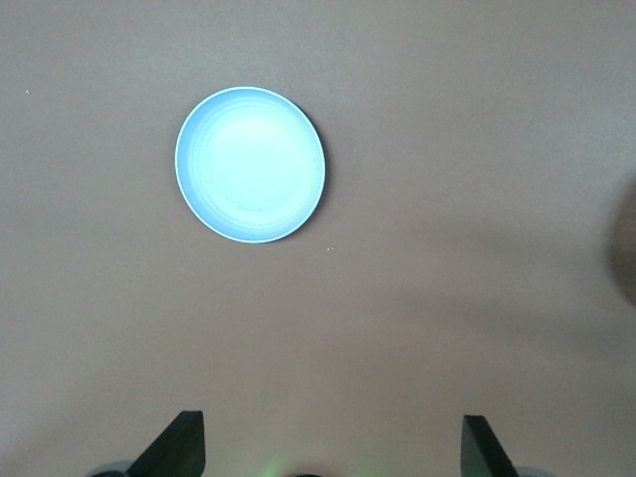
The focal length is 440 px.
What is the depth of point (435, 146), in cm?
57.2
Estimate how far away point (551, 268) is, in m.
0.607
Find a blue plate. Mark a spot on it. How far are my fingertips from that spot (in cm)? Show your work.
Where the fingertips would meet: at (333, 440), depth ≈ 16.4 cm
Blue plate: at (248, 155), depth ≈ 58.2 cm
Ahead = object depth − fingertip depth = 58.2 − 16.4 = 41.8 cm
Right of the fingertips ≈ -14.0 cm
Down from the fingertips ≈ -22.3 cm
Straight-line distance = √(ahead² + right² + down²) = √(41.8² + (-14.0)² + (-22.3)²) = 49.4 cm
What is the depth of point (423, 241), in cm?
60.7
